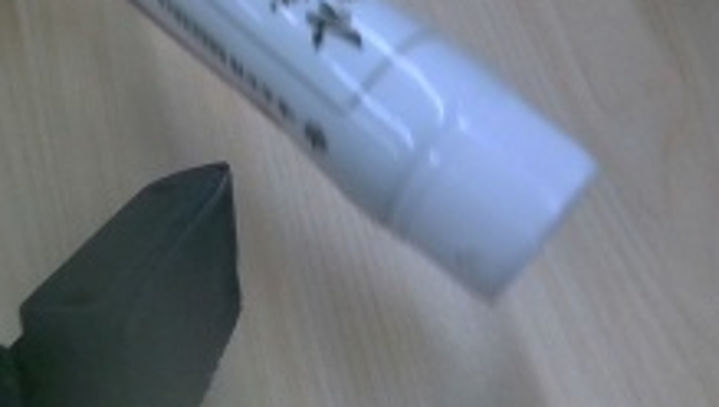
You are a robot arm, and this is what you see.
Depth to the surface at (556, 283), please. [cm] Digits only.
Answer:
17.1
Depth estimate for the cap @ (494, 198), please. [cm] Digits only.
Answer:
9.6
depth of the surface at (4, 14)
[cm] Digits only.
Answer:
19.8
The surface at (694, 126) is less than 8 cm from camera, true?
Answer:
No
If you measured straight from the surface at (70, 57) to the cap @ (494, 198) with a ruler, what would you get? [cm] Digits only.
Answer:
14.0
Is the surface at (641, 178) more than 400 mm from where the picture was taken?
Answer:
No
